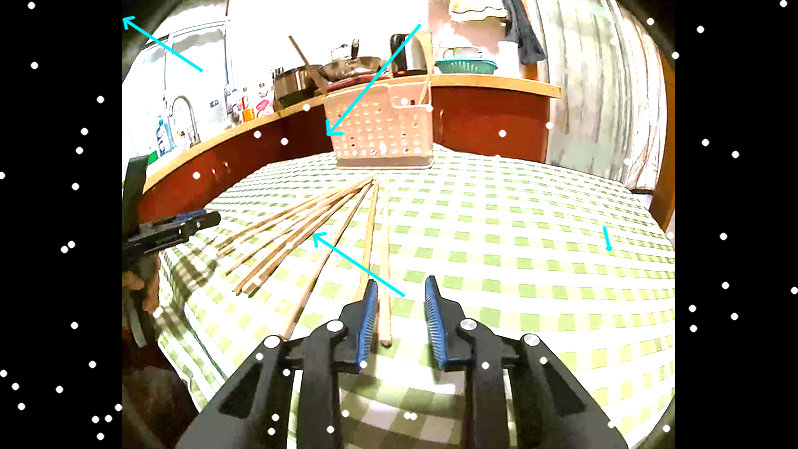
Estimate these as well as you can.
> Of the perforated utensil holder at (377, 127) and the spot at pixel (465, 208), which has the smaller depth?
The spot at pixel (465, 208).
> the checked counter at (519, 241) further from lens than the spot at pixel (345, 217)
No.
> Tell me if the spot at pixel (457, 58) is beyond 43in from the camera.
No.
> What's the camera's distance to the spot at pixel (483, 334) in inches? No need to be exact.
Approximately 3in.
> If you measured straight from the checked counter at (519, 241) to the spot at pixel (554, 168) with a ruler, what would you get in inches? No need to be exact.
Approximately 11in.
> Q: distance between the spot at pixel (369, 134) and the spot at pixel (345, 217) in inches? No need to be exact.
Approximately 7in.
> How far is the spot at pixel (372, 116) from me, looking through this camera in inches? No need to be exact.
Approximately 12in.
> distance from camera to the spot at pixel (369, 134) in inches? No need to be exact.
Approximately 13in.
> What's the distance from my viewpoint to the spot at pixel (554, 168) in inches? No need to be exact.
Approximately 12in.
